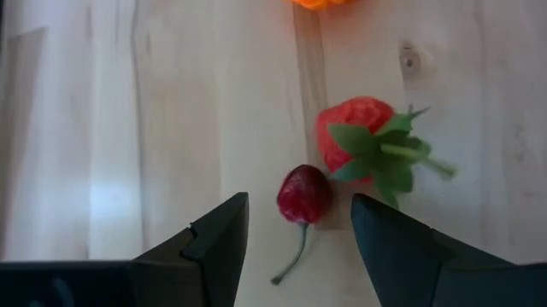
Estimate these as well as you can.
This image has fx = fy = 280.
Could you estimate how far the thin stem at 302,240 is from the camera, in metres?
0.121
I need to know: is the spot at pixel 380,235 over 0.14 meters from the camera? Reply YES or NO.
NO.
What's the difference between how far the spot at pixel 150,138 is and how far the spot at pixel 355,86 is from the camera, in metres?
0.033
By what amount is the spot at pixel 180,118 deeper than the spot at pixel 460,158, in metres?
0.044
